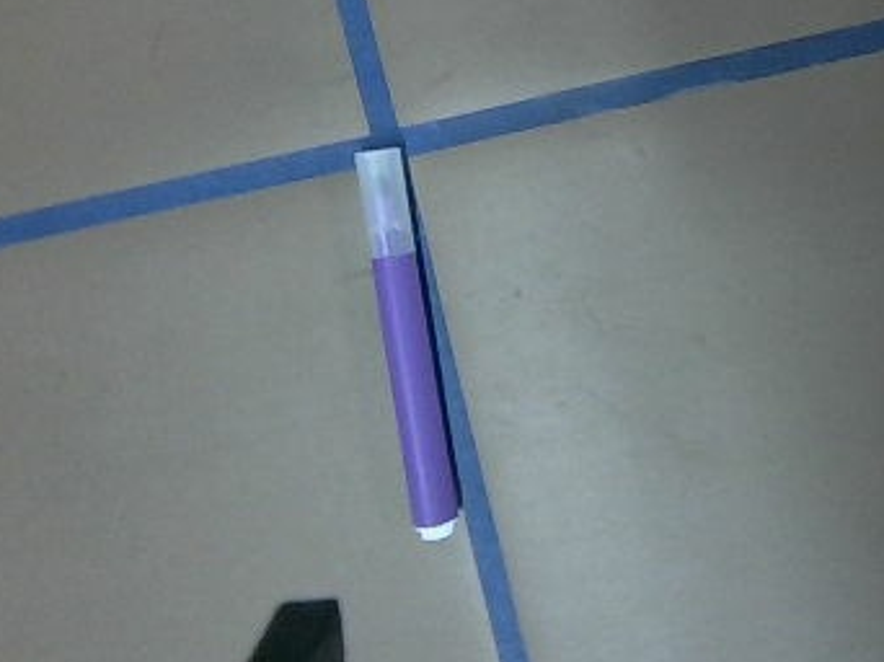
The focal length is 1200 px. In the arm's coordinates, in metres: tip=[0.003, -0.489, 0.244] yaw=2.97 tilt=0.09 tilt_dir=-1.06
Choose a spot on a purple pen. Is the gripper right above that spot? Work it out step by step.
Purple pen: at (432, 495)
Where the gripper would land: (692, 324)
Offset right in the picture ≈ -0.089 m
Offset up in the picture ≈ -0.055 m
Picture right, in the arm's axes = (cos(yaw), sin(yaw)) = (cos(2.97), sin(2.97)) = (-0.985, 0.171)
Picture up, in the arm's axes = (-sin(yaw), cos(yaw)) = (-0.171, -0.985)
Move = offset right · picture right + offset up · picture up = -0.089 · (-0.985, 0.171) + (-0.055) · (-0.171, -0.985) = (0.097, 0.039) m
New position = tip + move = (0.003, -0.489) + (0.097, 0.039) = (0.100, -0.450) m
Length of the move = √(0.097² + 0.039²) = 0.105 m
Lined up (within 0.02 m)? 0.105 ≥ 0.02, so no
